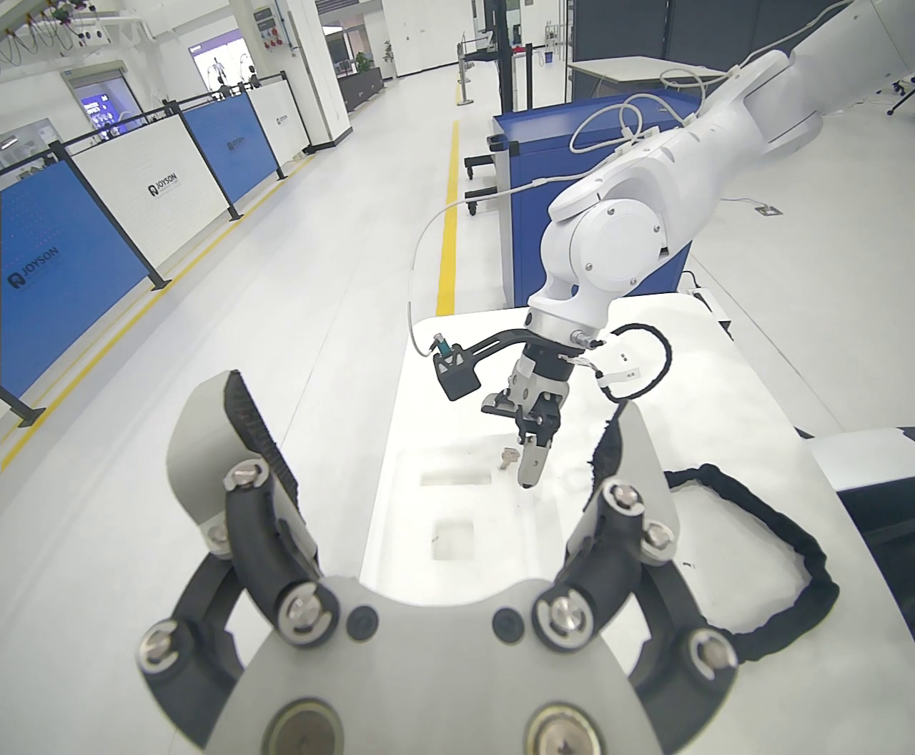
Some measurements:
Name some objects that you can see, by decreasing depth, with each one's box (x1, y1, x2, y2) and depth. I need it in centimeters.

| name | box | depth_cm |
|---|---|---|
| wall-mounted screen | [189, 29, 252, 92] | 463.4 |
| white barrier panel | [248, 80, 310, 165] | 450.8 |
| blue barrier panel | [184, 95, 278, 202] | 373.0 |
| white barrier panel | [74, 117, 227, 266] | 281.6 |
| blue tool cabinet | [489, 90, 699, 307] | 97.1 |

